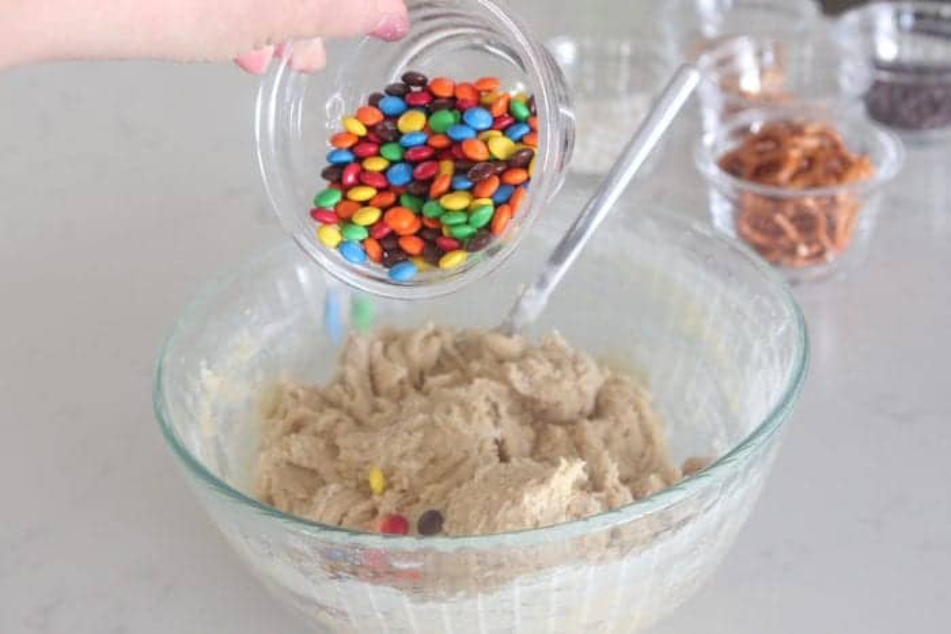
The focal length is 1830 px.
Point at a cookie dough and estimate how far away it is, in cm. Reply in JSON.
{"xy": [462, 435], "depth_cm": 69.0}
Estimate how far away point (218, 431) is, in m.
0.727
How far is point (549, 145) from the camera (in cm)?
68.3
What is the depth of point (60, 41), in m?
0.620
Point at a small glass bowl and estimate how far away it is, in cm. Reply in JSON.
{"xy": [800, 209], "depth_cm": 86.8}
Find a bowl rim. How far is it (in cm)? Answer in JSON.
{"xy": [527, 534], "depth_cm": 60.2}
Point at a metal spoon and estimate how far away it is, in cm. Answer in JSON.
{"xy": [603, 200], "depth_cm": 74.2}
